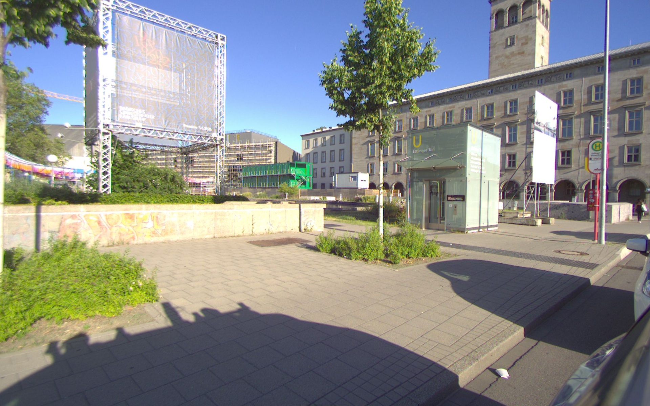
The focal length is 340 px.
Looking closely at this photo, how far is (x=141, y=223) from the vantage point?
8.22 m

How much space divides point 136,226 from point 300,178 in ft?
231

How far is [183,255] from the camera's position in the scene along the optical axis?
6898 millimetres

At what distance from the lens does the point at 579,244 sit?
405 inches

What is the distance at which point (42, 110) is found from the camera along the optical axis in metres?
62.1

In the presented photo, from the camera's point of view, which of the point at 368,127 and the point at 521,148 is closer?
the point at 368,127

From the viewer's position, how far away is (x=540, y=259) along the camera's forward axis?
7.76 meters

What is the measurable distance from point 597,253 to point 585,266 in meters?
2.19

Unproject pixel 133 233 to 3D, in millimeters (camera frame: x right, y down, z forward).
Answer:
(-4508, 805, 8100)

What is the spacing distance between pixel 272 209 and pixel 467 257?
19.1ft

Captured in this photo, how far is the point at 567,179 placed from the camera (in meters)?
50.5

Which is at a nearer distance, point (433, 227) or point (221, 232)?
point (221, 232)

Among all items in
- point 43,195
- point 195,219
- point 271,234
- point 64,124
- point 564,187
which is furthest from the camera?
point 564,187

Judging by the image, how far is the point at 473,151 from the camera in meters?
13.3

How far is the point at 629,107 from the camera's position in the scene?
42.8 m

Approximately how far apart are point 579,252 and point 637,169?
47394mm

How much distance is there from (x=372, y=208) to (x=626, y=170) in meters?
43.4

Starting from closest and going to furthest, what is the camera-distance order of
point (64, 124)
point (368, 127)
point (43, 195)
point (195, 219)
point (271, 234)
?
point (368, 127), point (195, 219), point (271, 234), point (43, 195), point (64, 124)

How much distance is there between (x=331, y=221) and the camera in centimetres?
1583

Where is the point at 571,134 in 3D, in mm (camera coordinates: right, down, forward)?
(35352, -8743, 47302)

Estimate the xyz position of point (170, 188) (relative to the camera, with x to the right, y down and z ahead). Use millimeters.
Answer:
(-6803, -467, 15256)

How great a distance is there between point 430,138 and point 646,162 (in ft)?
147
